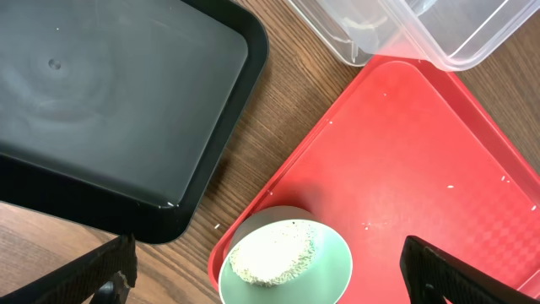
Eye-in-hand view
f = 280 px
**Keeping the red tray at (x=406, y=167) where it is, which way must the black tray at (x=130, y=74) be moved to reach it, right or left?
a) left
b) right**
b

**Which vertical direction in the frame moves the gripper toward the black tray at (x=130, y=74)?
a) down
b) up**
b

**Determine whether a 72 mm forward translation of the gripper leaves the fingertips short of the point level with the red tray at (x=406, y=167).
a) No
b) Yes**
b

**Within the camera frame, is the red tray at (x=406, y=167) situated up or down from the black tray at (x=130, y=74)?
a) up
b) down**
b

